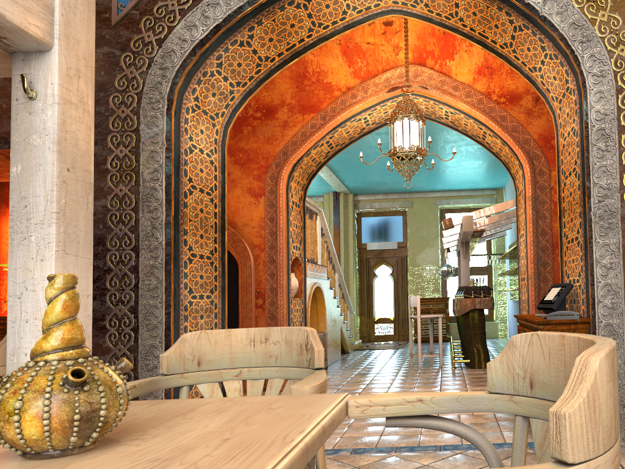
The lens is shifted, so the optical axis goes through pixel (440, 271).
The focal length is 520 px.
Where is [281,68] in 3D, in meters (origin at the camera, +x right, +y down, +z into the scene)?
(-1.74, -2.21, 5.65)

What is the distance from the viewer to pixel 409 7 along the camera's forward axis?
548cm

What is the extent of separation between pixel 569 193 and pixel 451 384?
3631 mm

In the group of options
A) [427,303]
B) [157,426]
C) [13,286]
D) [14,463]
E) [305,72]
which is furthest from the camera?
[427,303]

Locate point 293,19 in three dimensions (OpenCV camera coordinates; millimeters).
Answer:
(-1441, -2452, 5051)

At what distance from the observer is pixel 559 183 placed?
5486 millimetres

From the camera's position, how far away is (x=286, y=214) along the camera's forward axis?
777 cm

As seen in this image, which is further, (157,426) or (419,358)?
(419,358)

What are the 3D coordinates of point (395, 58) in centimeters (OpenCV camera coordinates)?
(-67, -310, 757)

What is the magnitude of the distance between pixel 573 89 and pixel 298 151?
4.40m

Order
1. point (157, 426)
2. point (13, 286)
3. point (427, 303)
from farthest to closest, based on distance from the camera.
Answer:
point (427, 303) > point (13, 286) > point (157, 426)

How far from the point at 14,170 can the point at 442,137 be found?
847 centimetres

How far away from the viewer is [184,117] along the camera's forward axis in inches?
187

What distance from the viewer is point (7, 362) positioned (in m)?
2.32

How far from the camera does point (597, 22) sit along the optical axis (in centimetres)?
451

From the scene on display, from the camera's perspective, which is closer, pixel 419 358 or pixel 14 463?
pixel 14 463

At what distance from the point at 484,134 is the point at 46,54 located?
646 centimetres

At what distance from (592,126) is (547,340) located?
3.56 metres

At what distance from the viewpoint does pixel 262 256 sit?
7693 mm

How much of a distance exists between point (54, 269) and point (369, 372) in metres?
7.03

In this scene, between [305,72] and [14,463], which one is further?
[305,72]

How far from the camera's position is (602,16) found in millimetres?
4523

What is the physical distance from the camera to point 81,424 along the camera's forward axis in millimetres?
929
